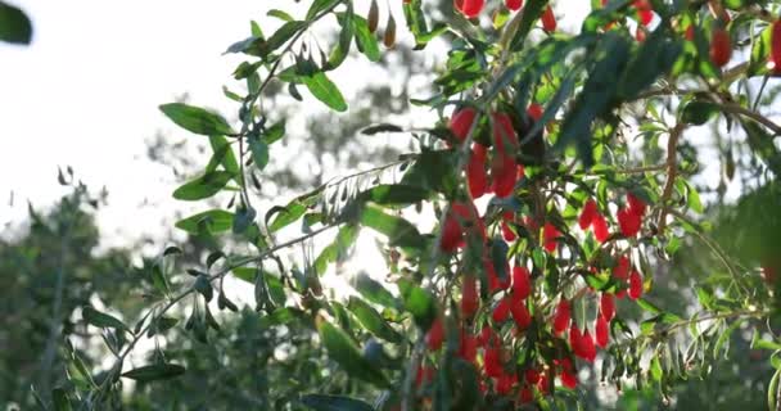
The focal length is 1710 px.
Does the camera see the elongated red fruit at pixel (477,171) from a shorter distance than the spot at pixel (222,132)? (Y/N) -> Y.
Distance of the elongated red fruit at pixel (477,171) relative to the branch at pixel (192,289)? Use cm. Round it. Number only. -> 17
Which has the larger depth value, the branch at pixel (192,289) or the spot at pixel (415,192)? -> branch at pixel (192,289)
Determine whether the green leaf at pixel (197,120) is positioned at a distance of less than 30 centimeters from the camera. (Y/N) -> N.
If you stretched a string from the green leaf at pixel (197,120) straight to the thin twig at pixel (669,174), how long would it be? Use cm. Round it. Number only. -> 20
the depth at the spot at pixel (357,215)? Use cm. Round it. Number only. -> 55
